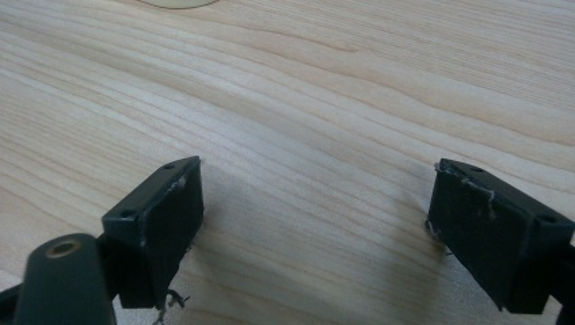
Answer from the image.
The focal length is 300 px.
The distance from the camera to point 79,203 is 4.1 inches.
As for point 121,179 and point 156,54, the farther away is point 156,54.
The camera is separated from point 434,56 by 5.5 inches.
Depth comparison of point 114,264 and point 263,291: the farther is point 263,291.
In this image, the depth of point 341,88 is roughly 5.1 inches.
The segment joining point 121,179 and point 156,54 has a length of 2.5 inches.
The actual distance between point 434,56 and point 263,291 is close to 5.0 inches.
